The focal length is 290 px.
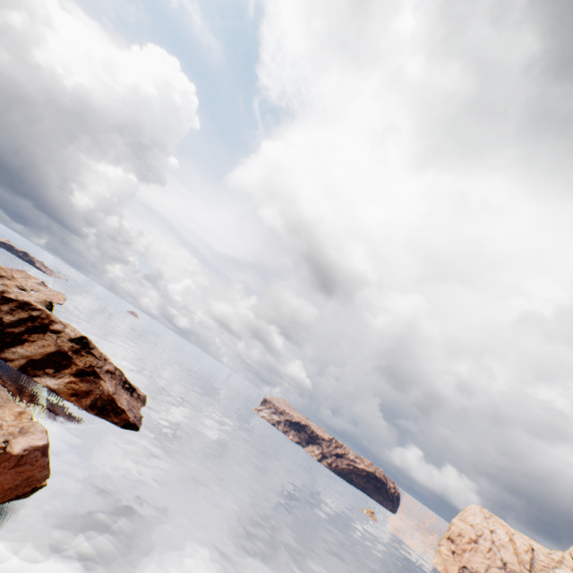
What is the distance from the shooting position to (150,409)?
244ft

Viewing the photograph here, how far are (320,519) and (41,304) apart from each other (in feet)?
283

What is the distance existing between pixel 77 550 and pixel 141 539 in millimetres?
8052

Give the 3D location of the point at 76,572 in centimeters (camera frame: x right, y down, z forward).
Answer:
(-1879, 2560, 2564)

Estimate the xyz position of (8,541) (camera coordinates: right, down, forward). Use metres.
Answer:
(-23.85, 21.85, 24.58)

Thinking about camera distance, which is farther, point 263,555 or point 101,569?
point 263,555

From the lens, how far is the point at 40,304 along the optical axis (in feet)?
196

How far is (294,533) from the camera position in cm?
5978

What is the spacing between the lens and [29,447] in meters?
24.8

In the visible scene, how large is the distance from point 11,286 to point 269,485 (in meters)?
82.3

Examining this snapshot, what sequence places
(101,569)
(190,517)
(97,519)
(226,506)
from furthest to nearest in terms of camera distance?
(226,506)
(190,517)
(97,519)
(101,569)

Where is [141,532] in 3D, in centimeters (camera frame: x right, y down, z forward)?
(-1755, 2965, 3456)

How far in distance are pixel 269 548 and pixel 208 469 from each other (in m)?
20.2

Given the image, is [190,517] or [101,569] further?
[190,517]

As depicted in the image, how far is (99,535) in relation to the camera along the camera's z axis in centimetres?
3062

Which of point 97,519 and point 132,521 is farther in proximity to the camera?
point 132,521

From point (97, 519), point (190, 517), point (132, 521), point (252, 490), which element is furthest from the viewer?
point (252, 490)

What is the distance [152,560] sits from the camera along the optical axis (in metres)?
31.8

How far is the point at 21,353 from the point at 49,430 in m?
20.3

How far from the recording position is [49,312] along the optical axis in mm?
58344

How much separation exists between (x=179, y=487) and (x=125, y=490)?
11.5 meters

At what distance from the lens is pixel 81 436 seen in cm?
4481

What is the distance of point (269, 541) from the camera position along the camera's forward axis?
2007 inches
